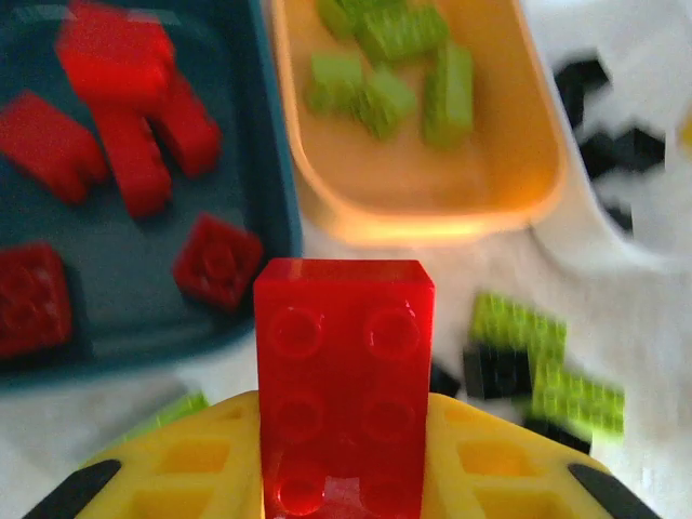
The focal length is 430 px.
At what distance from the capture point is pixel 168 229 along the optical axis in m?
0.239

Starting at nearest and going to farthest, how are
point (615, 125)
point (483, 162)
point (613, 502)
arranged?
1. point (613, 502)
2. point (483, 162)
3. point (615, 125)

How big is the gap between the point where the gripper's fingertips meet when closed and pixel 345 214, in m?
0.121

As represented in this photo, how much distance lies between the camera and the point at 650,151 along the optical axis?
32.3 cm

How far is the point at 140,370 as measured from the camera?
0.158 m

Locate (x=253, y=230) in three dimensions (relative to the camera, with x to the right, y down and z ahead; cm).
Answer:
(-4.9, -1.8, 24.4)

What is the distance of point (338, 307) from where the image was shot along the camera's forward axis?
0.067 m

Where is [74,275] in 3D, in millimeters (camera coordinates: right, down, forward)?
(-138, 6, 220)

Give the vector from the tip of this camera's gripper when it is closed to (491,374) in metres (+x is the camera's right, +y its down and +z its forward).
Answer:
(0.085, 0.029, 0.146)

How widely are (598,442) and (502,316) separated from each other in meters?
0.104

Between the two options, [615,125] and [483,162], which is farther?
[615,125]

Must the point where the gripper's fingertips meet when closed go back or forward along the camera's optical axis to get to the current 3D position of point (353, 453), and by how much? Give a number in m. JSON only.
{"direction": "back", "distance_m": 0.024}

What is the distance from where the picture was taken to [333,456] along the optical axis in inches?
2.76

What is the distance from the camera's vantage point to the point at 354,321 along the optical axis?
6.7cm

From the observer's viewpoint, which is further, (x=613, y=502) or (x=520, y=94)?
(x=520, y=94)

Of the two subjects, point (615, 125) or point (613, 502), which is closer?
point (613, 502)

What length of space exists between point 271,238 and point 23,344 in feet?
0.396

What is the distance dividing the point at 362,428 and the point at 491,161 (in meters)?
0.269

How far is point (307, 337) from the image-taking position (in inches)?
2.64

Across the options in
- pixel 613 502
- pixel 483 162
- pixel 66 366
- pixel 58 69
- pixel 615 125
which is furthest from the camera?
pixel 615 125

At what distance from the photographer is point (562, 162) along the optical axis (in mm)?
242

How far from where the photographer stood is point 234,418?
0.079 meters

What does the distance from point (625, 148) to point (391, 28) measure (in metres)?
0.191

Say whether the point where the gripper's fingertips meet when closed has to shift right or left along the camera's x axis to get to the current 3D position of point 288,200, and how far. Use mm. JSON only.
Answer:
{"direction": "left", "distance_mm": 24}

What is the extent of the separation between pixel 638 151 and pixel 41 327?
40.2cm

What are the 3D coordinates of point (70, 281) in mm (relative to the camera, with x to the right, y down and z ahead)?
(-139, 10, 219)

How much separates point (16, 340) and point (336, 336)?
186 mm
